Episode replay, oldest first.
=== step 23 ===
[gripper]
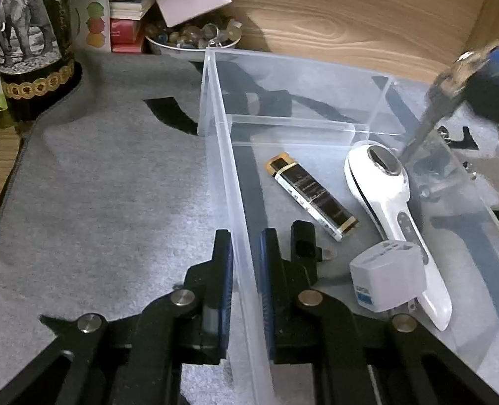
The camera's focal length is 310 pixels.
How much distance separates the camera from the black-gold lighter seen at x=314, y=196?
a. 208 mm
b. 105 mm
a. 208 mm
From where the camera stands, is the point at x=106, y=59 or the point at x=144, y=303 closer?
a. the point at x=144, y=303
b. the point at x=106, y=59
a. the point at x=144, y=303
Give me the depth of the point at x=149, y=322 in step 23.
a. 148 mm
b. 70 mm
b. 70 mm
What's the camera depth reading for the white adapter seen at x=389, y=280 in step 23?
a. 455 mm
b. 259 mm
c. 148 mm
c. 148 mm
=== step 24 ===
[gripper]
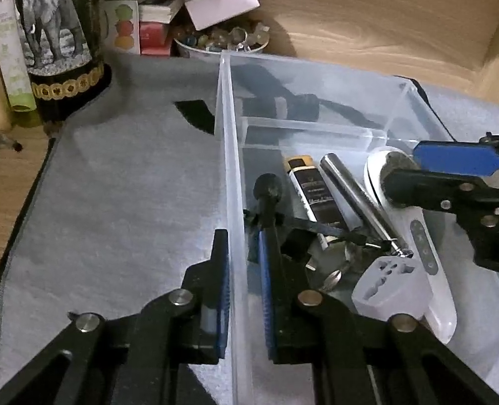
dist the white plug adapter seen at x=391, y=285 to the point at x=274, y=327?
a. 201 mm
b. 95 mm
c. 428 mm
b. 95 mm
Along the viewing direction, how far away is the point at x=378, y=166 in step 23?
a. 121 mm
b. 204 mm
b. 204 mm
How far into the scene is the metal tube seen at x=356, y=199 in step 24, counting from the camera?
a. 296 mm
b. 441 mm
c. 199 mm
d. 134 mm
c. 199 mm
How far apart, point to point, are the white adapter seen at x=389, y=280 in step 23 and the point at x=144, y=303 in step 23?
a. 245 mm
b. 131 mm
b. 131 mm
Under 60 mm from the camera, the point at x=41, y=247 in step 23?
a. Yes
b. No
b. No
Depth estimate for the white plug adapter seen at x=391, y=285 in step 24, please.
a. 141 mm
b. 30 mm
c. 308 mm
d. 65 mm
a. 141 mm
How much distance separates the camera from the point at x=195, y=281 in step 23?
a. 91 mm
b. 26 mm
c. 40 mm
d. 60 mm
a. 91 mm
